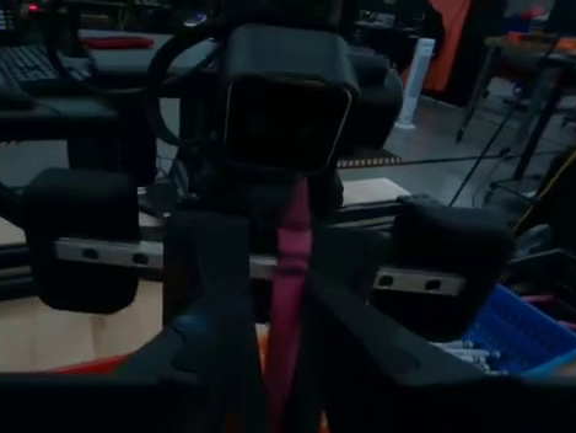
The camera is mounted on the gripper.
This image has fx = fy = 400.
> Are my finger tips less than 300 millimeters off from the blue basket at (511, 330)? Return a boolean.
false
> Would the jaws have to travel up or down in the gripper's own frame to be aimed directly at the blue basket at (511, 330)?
down
